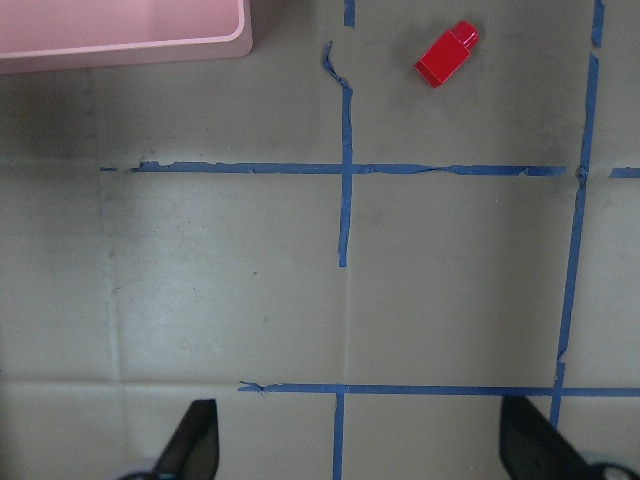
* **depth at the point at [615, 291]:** 49.0 centimeters
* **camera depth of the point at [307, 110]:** 45.9 centimeters
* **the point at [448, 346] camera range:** 50.4 centimeters
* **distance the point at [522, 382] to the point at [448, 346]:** 9.3 centimeters
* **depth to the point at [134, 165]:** 47.1 centimeters
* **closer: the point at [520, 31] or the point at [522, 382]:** the point at [520, 31]
